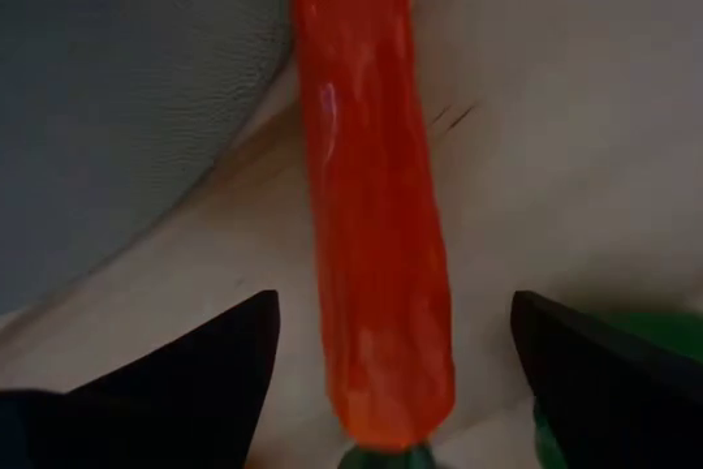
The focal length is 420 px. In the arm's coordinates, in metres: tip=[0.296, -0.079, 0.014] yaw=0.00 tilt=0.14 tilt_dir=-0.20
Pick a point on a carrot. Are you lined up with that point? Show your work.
Carrot: at (379, 248)
Going straight down, the gripper lands at: (400, 311)
Gap right in the picture ≈ -0.007 m
Gap up in the picture ≈ 0.020 m
Picture right, in the arm's axes = (cos(yaw), sin(yaw)) = (cos(0.00), sin(0.00)) = (1.000, 0.000)
Picture up, in the arm's axes = (-sin(yaw), cos(yaw)) = (0.000, 1.000)
Move = gap right * picture right + gap up * picture up = -0.007 * (1.000, 0.000) + 0.020 * (0.000, 1.000) = (-0.007, 0.020) m
Goal = tip + move = (0.296, -0.079) + (-0.007, 0.020) = (0.289, -0.059) m
Distance to move = sqrt((-0.007)^2 + 0.020^2) = 0.021 m
Lined up (within 0.02 m)? 0.021 >= 0.02, so no
